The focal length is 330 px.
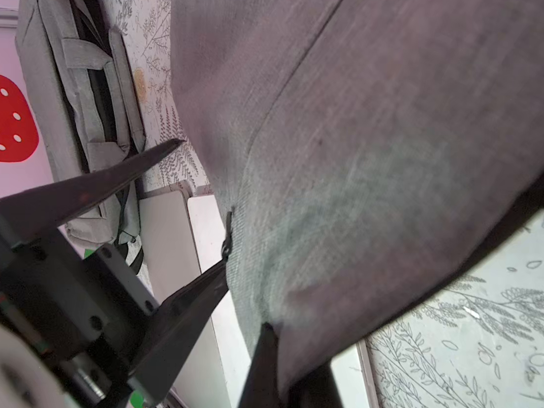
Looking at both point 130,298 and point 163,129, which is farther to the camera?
point 163,129

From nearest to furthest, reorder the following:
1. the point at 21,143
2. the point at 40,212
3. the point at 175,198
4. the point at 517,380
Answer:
1. the point at 40,212
2. the point at 517,380
3. the point at 175,198
4. the point at 21,143

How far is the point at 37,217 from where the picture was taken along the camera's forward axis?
13.3 centimetres

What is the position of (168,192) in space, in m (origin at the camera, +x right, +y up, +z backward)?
(-0.137, 0.017, -0.450)

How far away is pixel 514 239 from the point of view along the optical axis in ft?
0.46

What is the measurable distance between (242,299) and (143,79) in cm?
37.8

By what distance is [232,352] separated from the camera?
0.37 m

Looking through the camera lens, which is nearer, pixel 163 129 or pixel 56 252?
pixel 56 252

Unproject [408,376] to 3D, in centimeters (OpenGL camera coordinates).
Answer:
(8.2, -9.4, -20.5)

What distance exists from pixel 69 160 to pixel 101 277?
1.519ft

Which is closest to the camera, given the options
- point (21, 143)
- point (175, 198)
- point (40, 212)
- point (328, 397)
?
point (328, 397)

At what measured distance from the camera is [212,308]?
6.34 inches

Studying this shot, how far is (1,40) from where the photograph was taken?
0.70 m

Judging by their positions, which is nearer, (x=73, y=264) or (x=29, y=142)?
(x=73, y=264)

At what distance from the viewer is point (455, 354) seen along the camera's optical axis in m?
0.18

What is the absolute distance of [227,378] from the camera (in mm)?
398

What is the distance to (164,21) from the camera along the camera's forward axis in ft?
1.13

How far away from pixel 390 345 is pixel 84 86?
1.590 ft

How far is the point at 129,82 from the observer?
1.501ft

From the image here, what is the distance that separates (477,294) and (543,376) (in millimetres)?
37

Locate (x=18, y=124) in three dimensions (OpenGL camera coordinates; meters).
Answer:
(-0.544, 0.162, -0.726)

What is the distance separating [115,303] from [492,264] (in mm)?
176
